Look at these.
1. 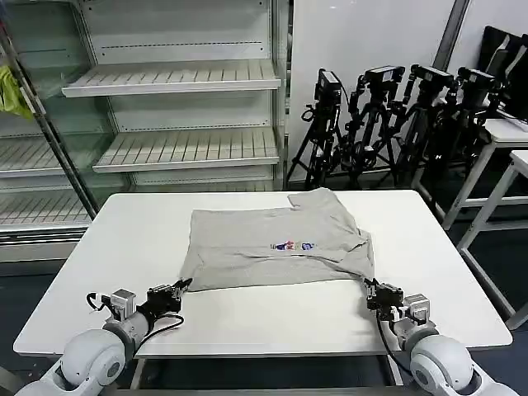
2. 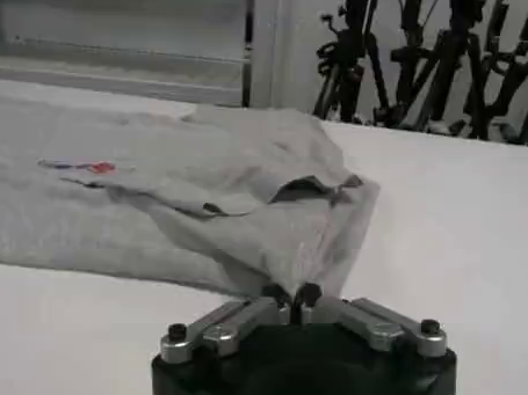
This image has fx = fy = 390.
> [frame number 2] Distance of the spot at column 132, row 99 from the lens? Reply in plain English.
The spot at column 132, row 99 lies at roughly 61.5 cm from the camera.
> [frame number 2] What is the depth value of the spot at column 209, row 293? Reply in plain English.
The distance from the camera to the spot at column 209, row 293 comes out to 23.8 cm.
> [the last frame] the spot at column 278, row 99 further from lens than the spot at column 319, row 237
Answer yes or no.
Yes.
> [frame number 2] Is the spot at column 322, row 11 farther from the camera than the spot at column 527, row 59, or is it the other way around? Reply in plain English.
From the camera's viewpoint, the farther of the spot at column 322, row 11 and the spot at column 527, row 59 is the spot at column 322, row 11.
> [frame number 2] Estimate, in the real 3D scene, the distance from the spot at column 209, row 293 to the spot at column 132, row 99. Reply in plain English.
The 3D distance between the spot at column 209, row 293 and the spot at column 132, row 99 comes to 46.6 cm.
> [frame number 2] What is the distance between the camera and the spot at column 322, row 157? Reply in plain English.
In camera coordinates, the spot at column 322, row 157 has a depth of 41.9 cm.
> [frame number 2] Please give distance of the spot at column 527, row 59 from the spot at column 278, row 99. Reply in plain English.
A straight line from the spot at column 527, row 59 to the spot at column 278, row 99 would be 78.5 cm long.
